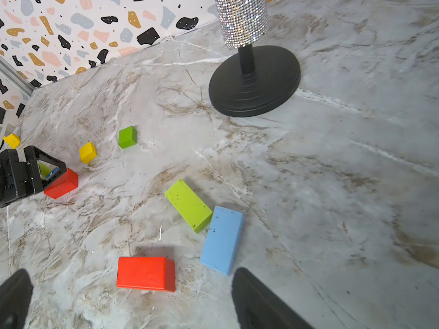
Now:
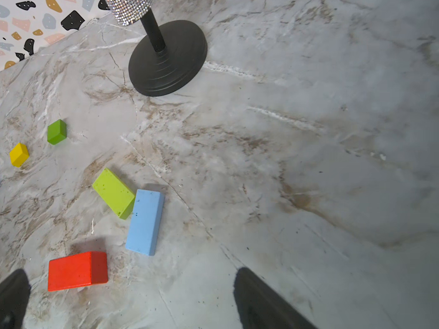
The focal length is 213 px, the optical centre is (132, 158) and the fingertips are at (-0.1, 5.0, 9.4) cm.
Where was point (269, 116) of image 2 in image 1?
[379, 155]
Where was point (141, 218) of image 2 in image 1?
[219, 236]
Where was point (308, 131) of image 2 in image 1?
[433, 178]
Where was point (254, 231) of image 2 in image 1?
[357, 275]
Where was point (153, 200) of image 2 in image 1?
[234, 220]
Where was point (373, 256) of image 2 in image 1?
out of view
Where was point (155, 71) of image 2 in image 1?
[240, 92]
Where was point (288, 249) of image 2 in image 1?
[403, 304]
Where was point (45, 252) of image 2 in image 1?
[108, 249]
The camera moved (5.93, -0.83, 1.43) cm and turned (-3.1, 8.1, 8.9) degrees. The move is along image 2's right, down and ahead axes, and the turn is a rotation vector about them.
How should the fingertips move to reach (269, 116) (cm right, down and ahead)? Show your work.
In image 1: (379, 155)
Lens distortion: small
Corrected for the turn = (379, 155) rotated by (3.1, -8.1, -8.9) degrees = (316, 113)
Shift in x = 316 - 269 = 47 px
Pixels from centre = 316 - 132 = 184 px
Depth = (focal length · move right - pixels from centre · move ahead) / shift = (213 · 5.93 - 184 · 1.43) / 47 = (1263.09 - 263.12) / 47 = 999.97 / 47 = 21.3 cm
Right of the camera ≈ 13.8 cm
Down from the camera ≈ -3.9 cm
Offset = (right, down, depth) - fingertips = (13.8, -3.9, 21.3) - (-0.1, 5.0, 9.4) = (13.9, -8.9, 11.9) cm
Is that point where the fingertips would close? no
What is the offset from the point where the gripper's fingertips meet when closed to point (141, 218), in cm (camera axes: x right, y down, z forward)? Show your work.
In image 1: (219, 236)
Lens distortion: small
Corrected for the turn = (219, 236) rotated by (3.1, -8.1, -8.9) degrees = (194, 209)
Shift in x = 194 - 141 = 53 px
Pixels from centre = 194 - 132 = 62 px
Depth = (focal length · move right - pixels from centre · move ahead) / shift = (213 · 5.93 - 62 · 1.43) / 53 = (1263.09 - 88.66) / 53 = 1174.43 / 53 = 22.2 cm
Right of the camera ≈ 1.0 cm
Down from the camera ≈ 5.9 cm
Offset = (right, down, depth) - fingertips = (1.0, 5.9, 22.2) - (-0.1, 5.0, 9.4) = (1.1, 0.9, 12.8) cm
Is that point where the fingertips would close? no
